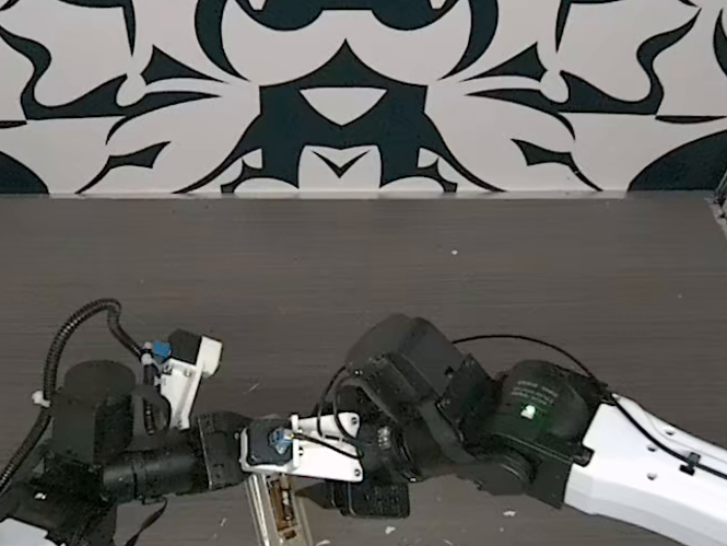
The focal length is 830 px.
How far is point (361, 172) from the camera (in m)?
1.240
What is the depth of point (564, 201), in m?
1.243
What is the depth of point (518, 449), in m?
0.508
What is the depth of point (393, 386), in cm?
56.0
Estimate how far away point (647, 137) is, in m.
1.206
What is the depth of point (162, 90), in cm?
112.9
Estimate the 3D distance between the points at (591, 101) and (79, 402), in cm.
83.6
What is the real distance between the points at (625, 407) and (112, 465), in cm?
40.7
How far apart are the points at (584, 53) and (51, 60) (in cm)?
70.2
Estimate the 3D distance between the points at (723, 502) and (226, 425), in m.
0.407
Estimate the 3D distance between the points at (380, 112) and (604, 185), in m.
0.379
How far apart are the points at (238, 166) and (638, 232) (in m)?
0.609
